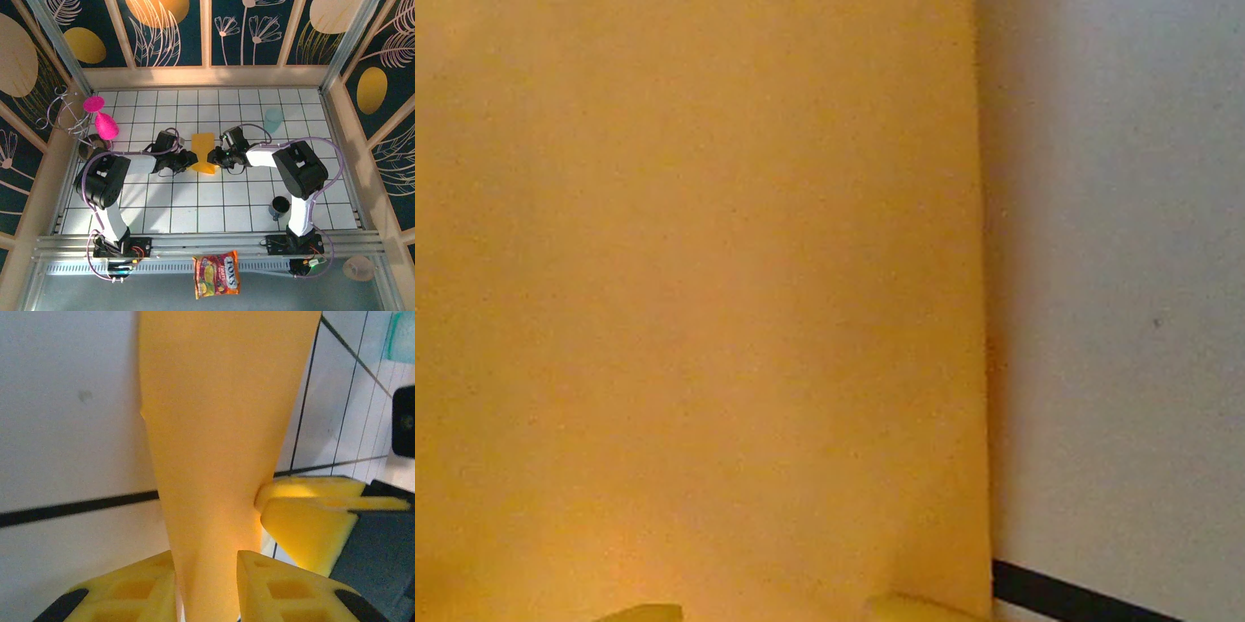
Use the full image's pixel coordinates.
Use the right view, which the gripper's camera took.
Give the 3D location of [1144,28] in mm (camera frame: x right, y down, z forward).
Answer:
(23, -21, 68)

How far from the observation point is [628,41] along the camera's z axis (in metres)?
0.10

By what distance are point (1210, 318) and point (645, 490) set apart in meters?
0.07

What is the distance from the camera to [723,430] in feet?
0.33

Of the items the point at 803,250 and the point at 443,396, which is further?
the point at 443,396

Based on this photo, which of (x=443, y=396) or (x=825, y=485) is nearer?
(x=825, y=485)

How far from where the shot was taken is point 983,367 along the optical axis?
81 mm

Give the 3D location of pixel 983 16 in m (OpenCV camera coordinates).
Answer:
(0.013, -0.024, 0.075)

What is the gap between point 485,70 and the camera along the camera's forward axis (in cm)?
11.6

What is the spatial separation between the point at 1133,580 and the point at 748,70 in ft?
0.19

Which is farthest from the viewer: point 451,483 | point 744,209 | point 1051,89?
point 451,483

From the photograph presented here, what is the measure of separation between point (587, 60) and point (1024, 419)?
0.07m

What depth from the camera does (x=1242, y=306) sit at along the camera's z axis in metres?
0.07

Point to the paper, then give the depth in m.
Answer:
[687, 220], 0.099 m

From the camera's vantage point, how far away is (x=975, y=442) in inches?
3.26

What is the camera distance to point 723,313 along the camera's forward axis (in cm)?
9.9

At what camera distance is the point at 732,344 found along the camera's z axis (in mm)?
98

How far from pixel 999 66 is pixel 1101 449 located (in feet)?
0.11
